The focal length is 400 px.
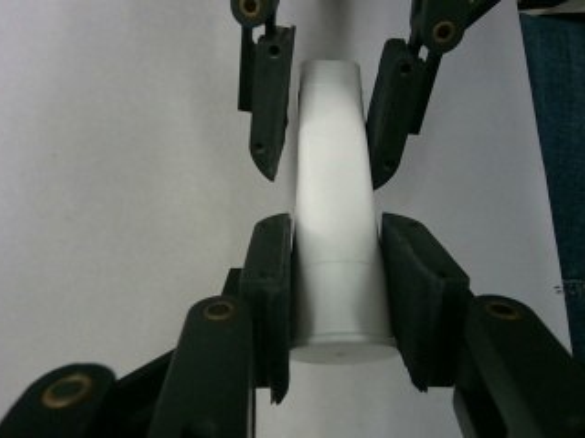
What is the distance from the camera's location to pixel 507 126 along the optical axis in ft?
0.525

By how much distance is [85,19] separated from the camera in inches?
6.98

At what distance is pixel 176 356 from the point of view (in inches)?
2.23

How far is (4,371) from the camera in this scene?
14.7cm

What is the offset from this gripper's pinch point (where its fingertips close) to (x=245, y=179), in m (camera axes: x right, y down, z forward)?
(-0.031, -0.023, 0.046)

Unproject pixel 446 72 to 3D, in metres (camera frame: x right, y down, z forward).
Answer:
(0.066, -0.063, 0.166)

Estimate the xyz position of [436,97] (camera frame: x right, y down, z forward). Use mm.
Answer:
(60, -51, 164)

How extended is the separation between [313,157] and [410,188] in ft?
0.248

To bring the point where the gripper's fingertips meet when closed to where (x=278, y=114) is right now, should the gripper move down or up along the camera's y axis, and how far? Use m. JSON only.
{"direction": "up", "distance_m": 0.038}

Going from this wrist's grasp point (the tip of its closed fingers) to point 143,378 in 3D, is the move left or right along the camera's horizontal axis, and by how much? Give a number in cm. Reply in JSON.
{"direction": "left", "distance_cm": 3.6}

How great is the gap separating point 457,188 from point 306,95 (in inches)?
3.24

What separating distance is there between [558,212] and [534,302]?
9.3 cm

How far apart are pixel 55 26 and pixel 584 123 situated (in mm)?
268

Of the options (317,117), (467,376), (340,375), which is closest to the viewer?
(467,376)

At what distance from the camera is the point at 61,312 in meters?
0.151

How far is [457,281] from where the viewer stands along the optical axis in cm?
6.5

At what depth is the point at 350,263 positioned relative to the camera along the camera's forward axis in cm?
7.8

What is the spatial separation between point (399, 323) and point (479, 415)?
21 millimetres

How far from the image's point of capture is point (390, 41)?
0.368 ft

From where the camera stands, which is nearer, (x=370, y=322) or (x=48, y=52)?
(x=370, y=322)

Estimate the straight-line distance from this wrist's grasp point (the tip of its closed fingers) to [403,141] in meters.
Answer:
0.036

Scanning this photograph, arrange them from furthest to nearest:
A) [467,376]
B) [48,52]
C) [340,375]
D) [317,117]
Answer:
[48,52], [340,375], [317,117], [467,376]

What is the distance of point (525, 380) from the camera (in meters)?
0.050

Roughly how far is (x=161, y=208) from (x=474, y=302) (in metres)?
0.125

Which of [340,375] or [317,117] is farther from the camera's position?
[340,375]

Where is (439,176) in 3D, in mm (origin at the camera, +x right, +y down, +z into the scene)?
(59, -17, 157)

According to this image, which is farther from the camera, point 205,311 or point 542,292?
point 542,292
